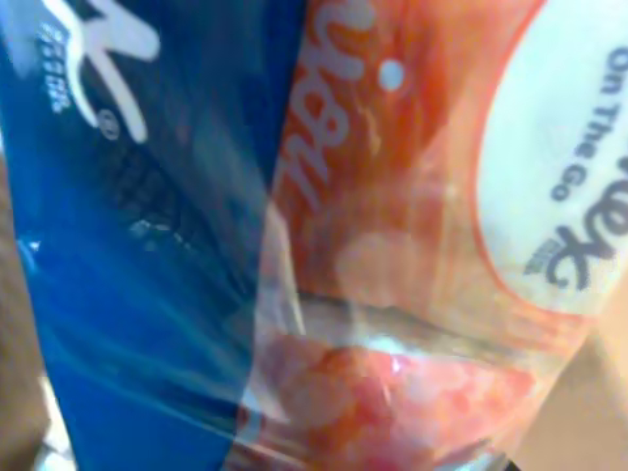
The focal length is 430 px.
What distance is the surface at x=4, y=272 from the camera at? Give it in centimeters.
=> Somewhere near 40.1cm.
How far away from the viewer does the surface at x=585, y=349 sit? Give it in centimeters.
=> It's roughly 41.3cm from the lens.
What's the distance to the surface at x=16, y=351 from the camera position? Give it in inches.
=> Maybe 14.7in.
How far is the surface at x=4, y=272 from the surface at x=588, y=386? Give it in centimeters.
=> Best guess: 56.4cm.
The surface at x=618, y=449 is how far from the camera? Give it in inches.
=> Depth: 14.9in.
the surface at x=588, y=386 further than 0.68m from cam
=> no
